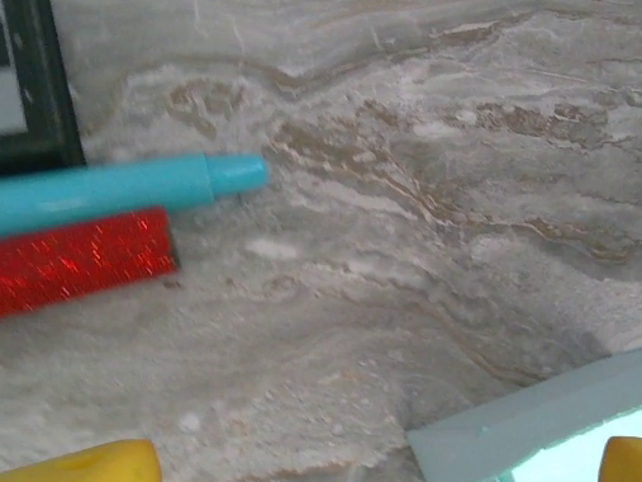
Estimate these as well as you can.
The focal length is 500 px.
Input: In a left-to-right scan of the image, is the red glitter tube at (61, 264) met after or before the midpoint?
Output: before
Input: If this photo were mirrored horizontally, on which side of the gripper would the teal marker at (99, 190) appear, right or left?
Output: right
